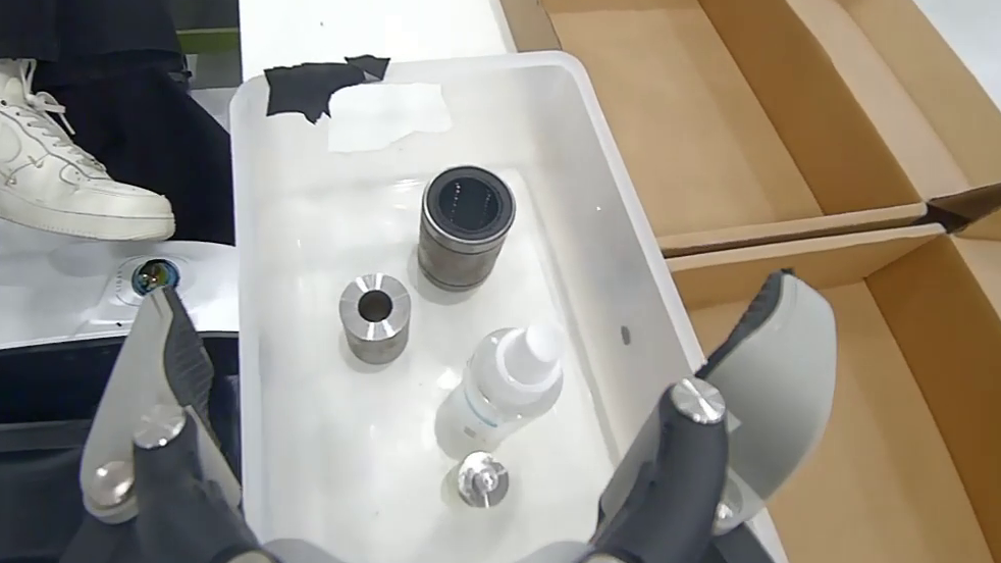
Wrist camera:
Question: Is the darker cylinder too wide to be grasped by fingers that can open only to 3 centimeters? (yes/no)
Answer: yes

Question: When the big corrugated cardboard box at (x=949, y=521) is moved to the darker cylinder, is the motion up or down in the image?
Answer: up

Question: From the viewpoint of the camera, is the darker cylinder to the right or left of the big corrugated cardboard box at (x=949, y=521)?
Answer: left

Question: In this photo, with respect to the smooth white plastic bottle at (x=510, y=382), does the big corrugated cardboard box at (x=949, y=521) appear left or right?
Answer: right

Question: How does the big corrugated cardboard box at (x=949, y=521) compare with the smooth white plastic bottle in distance from the camera? Answer farther or closer.
Answer: farther

Question: The darker cylinder stays put while the smooth white plastic bottle is moved to it. Is that move closer to the camera or farther from the camera?
Answer: farther

Question: In image coordinates, must the darker cylinder move up or down to reach the smooth white plastic bottle?
Answer: down

